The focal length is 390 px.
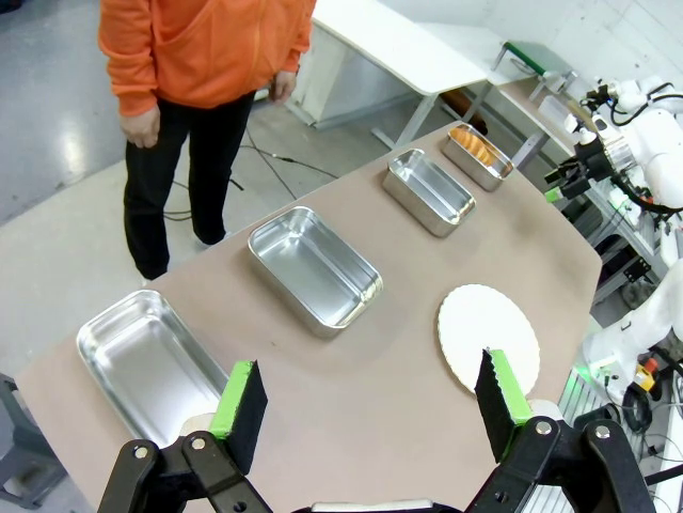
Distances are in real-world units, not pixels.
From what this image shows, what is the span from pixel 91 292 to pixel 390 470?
4.339ft

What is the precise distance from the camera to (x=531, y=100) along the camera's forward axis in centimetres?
159.0

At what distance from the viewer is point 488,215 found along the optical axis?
846 mm

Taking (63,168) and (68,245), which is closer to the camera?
(68,245)

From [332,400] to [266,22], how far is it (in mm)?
715

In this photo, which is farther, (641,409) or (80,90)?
(80,90)

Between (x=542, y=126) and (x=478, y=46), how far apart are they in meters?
0.653

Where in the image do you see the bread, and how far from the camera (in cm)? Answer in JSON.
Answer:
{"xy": [475, 144], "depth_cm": 94.7}

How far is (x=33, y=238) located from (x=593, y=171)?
1927mm

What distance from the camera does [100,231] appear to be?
1.422m

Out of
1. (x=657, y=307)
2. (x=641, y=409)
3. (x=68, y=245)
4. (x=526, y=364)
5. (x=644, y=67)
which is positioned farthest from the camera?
(x=644, y=67)

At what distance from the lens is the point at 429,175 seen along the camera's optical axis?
2.645 ft

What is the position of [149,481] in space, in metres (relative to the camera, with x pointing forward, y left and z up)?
(0.083, 0.051, -0.058)

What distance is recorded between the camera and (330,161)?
6.906 ft

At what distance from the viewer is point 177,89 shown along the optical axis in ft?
2.321

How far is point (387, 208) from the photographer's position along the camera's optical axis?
73.8cm

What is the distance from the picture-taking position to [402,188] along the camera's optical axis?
2.375ft

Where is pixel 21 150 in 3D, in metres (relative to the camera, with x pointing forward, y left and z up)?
(1.412, 1.614, 0.565)
